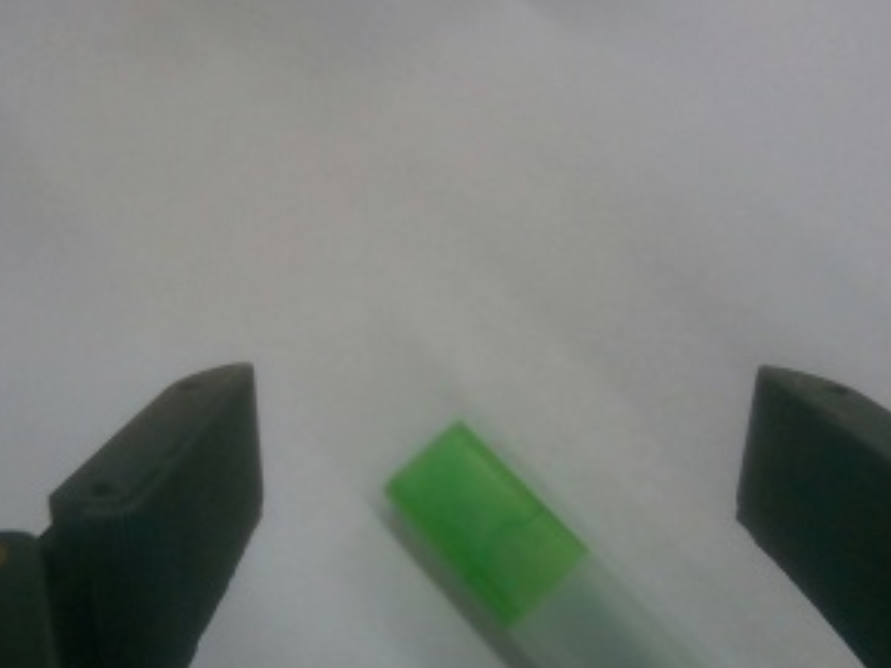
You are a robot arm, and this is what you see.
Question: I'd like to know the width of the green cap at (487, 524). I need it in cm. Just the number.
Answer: 2.2

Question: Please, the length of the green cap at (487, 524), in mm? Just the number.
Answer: 38

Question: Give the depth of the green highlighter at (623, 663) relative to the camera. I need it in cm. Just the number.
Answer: 13.0

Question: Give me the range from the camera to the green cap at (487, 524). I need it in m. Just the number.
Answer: 0.141

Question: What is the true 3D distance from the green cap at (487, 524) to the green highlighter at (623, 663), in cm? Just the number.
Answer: 3.7

